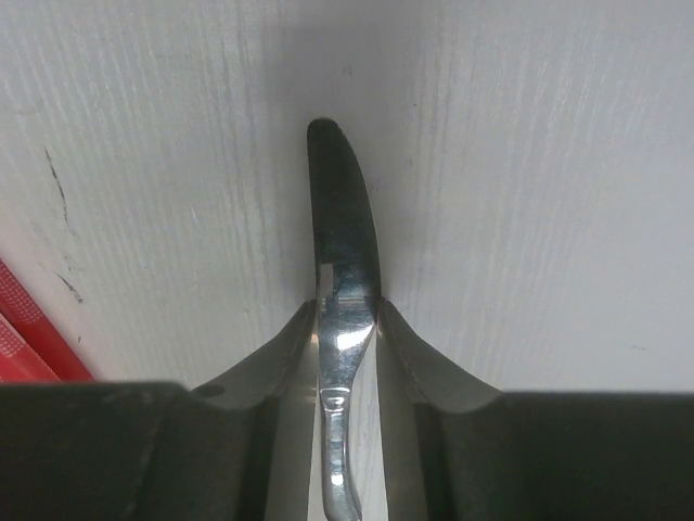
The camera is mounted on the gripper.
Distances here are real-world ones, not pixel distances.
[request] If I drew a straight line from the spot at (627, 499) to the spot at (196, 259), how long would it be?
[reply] Around 131 mm, point to point.
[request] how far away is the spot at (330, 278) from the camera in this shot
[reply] Close to 136 mm.
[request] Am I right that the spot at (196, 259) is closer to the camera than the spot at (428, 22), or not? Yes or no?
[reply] no
